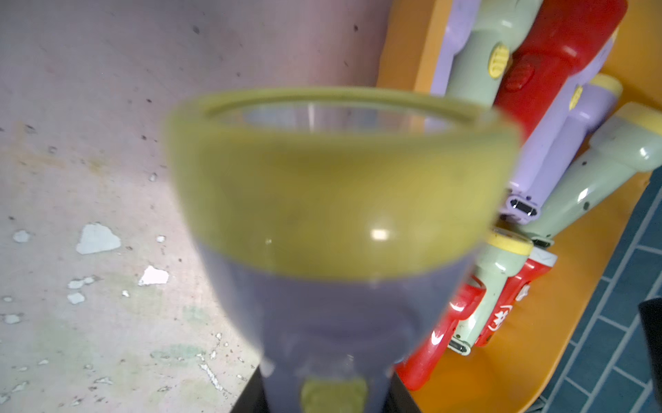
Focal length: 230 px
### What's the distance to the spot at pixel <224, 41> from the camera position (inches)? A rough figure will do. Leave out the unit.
5

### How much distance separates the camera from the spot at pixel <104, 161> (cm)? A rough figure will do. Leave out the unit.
13

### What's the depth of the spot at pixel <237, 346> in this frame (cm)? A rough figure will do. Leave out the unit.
19

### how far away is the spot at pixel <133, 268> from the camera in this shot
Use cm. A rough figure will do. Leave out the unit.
15

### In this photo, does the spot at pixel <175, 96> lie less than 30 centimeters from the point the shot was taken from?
yes

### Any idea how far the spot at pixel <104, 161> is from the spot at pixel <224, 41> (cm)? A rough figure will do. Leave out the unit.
9

